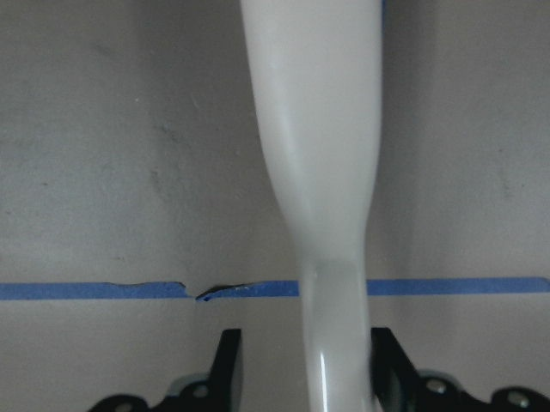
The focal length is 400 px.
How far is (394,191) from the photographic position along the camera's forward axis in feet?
0.614

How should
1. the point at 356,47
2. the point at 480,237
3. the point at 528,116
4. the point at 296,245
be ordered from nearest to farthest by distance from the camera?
the point at 356,47 → the point at 296,245 → the point at 528,116 → the point at 480,237

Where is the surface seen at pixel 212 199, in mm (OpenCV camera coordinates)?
(-31, -2, 185)

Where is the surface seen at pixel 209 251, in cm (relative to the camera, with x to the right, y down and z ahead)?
(-3.5, 2.4, 19.6)

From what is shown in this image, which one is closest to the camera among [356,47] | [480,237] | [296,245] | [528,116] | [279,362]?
[356,47]

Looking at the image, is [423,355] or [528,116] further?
[423,355]

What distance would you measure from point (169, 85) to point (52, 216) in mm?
85

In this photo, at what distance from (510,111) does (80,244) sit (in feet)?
0.681

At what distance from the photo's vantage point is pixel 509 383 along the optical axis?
0.782ft

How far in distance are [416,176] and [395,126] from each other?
26 millimetres

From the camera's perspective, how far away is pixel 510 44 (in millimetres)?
164

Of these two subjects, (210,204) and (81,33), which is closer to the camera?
(81,33)

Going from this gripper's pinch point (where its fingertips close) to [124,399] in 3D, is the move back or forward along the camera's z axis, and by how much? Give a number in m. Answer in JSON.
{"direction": "back", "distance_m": 0.057}

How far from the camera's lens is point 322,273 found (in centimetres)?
14.4

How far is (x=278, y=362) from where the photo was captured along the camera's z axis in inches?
8.85

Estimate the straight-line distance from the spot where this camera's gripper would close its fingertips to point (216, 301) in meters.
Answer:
0.066

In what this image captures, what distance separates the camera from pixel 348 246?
0.469 feet

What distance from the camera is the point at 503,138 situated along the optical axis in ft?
0.588

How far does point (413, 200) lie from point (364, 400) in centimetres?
9.2

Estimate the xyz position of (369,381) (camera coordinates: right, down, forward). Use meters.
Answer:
(0.033, 0.066, 0.147)

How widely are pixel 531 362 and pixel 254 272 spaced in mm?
174

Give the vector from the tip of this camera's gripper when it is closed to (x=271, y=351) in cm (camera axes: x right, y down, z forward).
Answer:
(-1.6, 2.3, 6.2)

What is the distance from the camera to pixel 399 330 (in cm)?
21.9

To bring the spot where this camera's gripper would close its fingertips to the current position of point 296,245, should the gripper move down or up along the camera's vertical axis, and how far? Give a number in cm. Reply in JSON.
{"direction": "up", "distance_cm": 4.4}

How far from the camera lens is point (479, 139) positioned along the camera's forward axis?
179 millimetres

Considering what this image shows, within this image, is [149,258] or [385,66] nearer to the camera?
[385,66]
